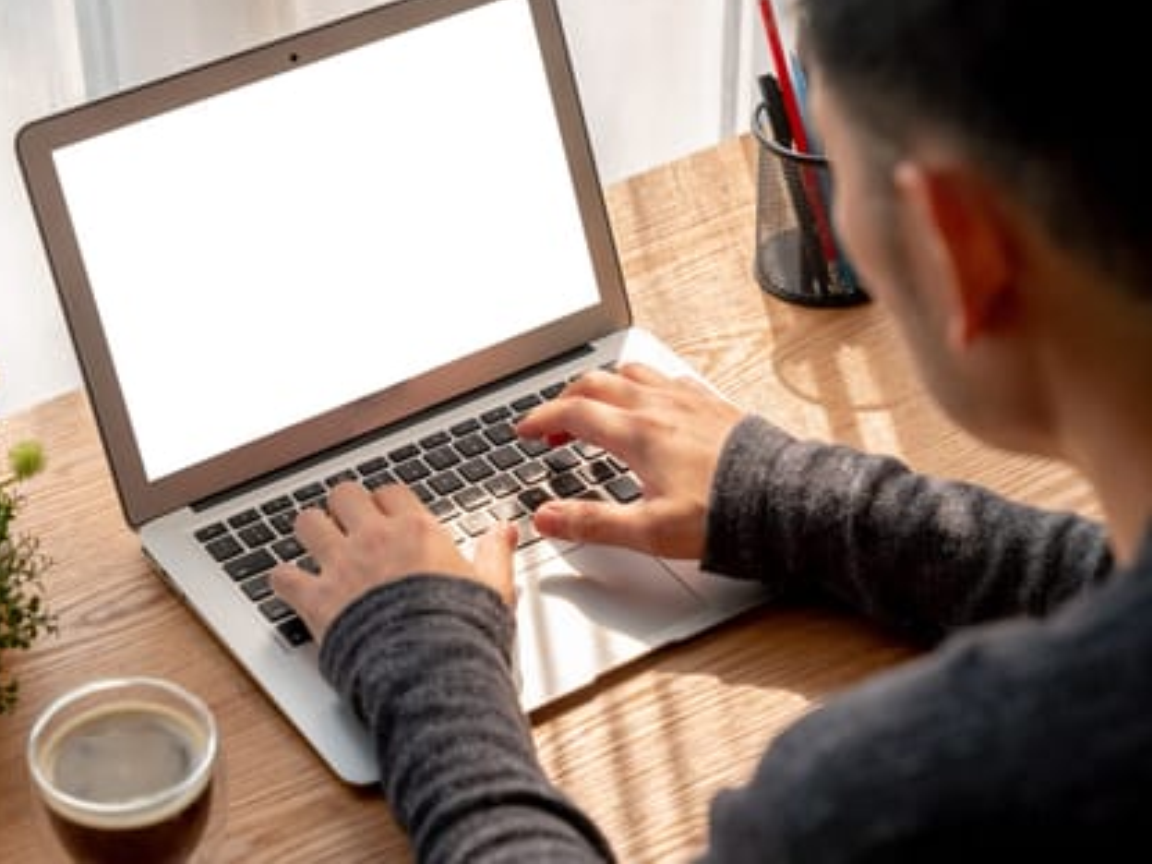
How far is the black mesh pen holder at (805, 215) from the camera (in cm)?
135.5
